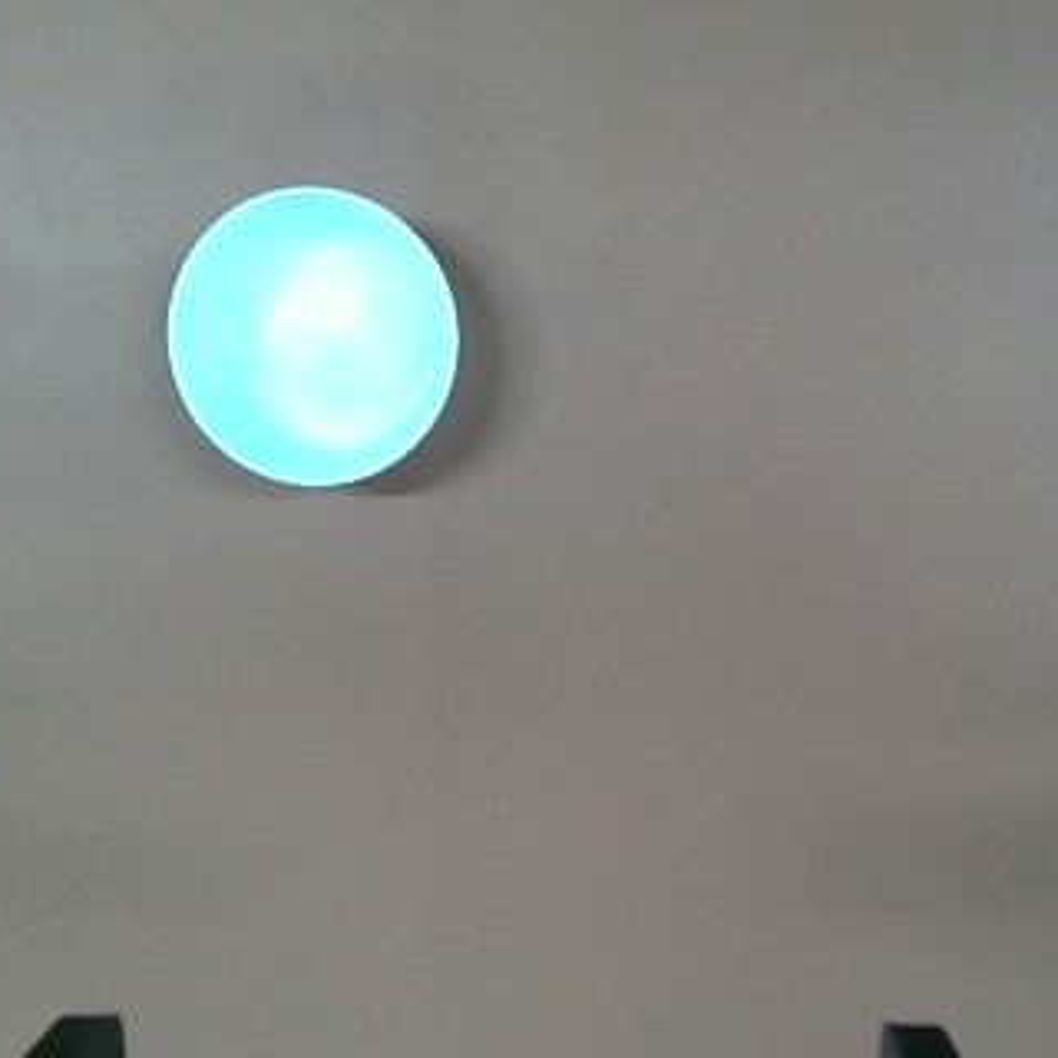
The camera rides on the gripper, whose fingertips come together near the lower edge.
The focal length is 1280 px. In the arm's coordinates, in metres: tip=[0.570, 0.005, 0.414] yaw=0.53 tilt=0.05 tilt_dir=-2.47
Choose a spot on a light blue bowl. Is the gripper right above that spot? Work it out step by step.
Light blue bowl: pixel (309, 319)
Where the gripper would land: (616, 606)
Offset right in the picture ≈ -0.131 m
Offset up in the picture ≈ 0.128 m
Picture right, in the arm's axes = (cos(yaw), sin(yaw)) = (cos(0.53), sin(0.53)) = (0.863, 0.506)
Picture up, in the arm's axes = (-sin(yaw), cos(yaw)) = (-0.506, 0.863)
Move = offset right × picture right + offset up × picture up = -0.131 × (0.863, 0.506) + 0.128 × (-0.506, 0.863) = (-0.178, 0.044) m
New position = tip + move = (0.570, 0.005) + (-0.178, 0.044) = (0.392, 0.049) m
Length of the move = √((-0.178)² + 0.044²) = 0.183 m
Lined up (within 0.02 m)? 0.183 ≥ 0.02, so no
